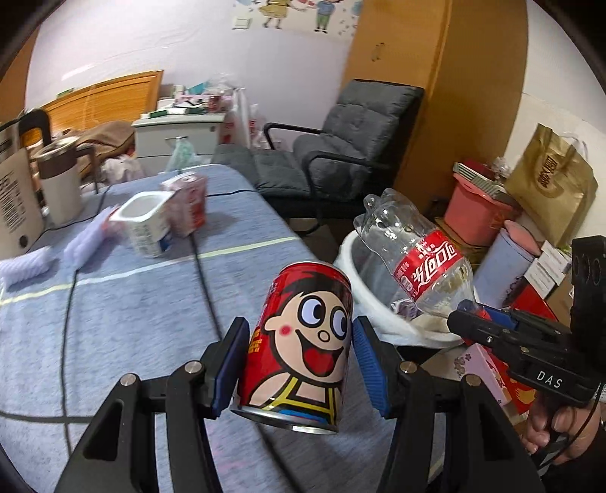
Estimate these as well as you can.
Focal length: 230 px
1. How far is the spot at 407,116 from me, looking through this camera, in centimeters? Just the number.
55.6
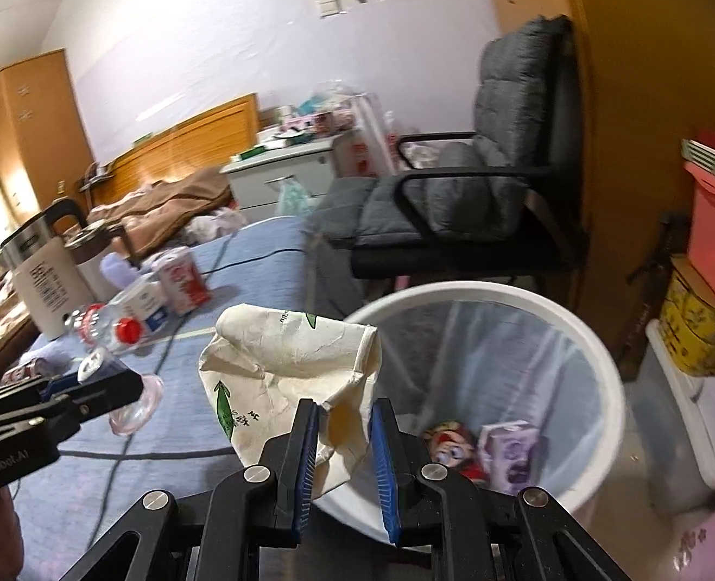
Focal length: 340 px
2. How far is the spot at 181,233 from me, looking through this camera, in centimeters? Just the number.
91.4
